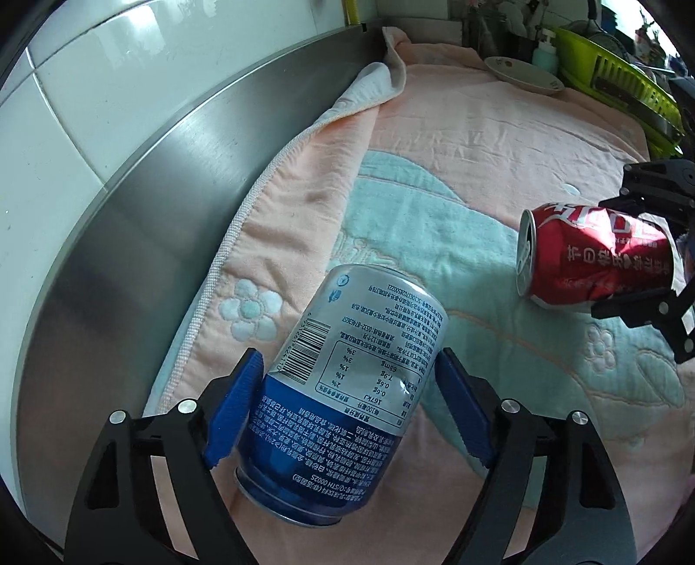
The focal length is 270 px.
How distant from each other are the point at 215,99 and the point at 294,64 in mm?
115

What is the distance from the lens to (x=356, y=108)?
0.25 m

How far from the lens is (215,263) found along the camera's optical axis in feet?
0.55

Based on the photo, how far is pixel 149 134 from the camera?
0.12 metres

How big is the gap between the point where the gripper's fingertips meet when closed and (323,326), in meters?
0.04

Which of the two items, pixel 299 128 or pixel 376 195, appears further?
pixel 299 128

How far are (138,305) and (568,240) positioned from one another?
248mm

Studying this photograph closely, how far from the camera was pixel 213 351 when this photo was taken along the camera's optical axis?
147 mm

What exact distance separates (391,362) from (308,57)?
30.9cm

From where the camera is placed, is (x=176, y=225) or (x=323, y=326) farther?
(x=176, y=225)

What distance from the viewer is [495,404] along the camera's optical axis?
7.2cm

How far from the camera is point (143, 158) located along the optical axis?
0.11 meters

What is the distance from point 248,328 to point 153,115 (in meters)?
0.16

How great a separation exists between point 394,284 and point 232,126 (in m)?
0.17

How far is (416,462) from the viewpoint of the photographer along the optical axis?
0.385 feet

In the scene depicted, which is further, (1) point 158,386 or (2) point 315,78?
(2) point 315,78

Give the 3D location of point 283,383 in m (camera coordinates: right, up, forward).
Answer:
(-0.024, -0.036, 0.089)

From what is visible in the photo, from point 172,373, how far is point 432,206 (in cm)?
22.8

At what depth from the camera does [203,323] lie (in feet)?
0.51

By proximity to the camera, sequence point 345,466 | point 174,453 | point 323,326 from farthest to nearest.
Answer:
point 323,326, point 345,466, point 174,453

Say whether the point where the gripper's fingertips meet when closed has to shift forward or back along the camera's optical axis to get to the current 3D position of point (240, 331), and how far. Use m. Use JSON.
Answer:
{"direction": "forward", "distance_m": 0.022}

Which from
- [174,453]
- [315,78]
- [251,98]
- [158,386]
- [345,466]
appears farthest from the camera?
[315,78]

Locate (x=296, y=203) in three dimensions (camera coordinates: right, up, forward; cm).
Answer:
(-4.1, 6.1, 20.1)

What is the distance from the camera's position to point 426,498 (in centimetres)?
10.5

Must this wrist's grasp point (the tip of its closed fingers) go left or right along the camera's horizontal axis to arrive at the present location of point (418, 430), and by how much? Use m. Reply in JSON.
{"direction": "right", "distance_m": 0.038}

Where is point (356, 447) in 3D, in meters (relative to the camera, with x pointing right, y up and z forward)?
(0.002, -0.057, 0.079)

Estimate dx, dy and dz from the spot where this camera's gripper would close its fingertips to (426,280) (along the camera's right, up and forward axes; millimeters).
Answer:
(51, 35, 42)
